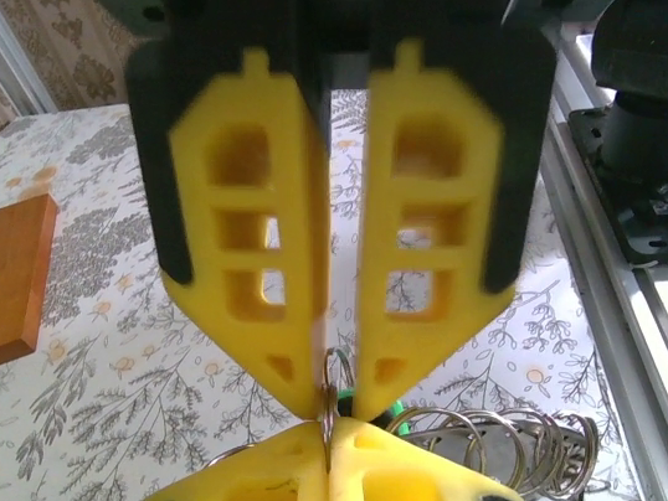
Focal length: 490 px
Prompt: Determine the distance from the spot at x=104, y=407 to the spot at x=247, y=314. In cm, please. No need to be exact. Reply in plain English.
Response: It's about 28 cm.

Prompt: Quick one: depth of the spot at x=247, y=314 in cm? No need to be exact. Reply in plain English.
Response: 8 cm, roughly.

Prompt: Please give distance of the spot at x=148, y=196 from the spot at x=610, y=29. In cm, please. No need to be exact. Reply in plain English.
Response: roughly 34 cm

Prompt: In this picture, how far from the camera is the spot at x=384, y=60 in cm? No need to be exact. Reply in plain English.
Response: Looks like 7 cm.

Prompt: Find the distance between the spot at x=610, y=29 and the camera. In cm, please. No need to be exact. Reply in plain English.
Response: It's 31 cm away.

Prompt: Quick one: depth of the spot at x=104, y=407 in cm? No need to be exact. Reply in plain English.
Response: About 31 cm from the camera.

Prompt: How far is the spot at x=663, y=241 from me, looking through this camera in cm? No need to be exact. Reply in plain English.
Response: Approximately 33 cm.

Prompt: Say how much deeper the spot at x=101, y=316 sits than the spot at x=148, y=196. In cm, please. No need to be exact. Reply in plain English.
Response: Something like 30 cm.

